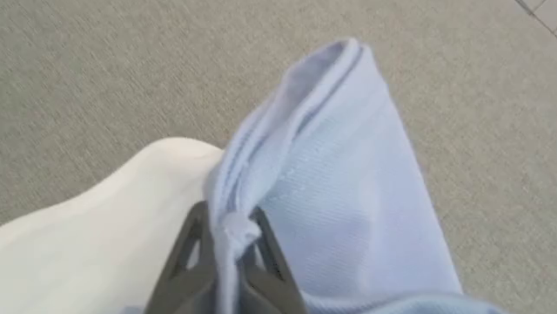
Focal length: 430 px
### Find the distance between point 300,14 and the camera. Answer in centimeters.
28.2

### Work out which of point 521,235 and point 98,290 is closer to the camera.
point 98,290

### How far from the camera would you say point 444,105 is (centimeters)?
28.0

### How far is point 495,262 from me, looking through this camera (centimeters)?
24.1

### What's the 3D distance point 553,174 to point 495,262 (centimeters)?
7.8

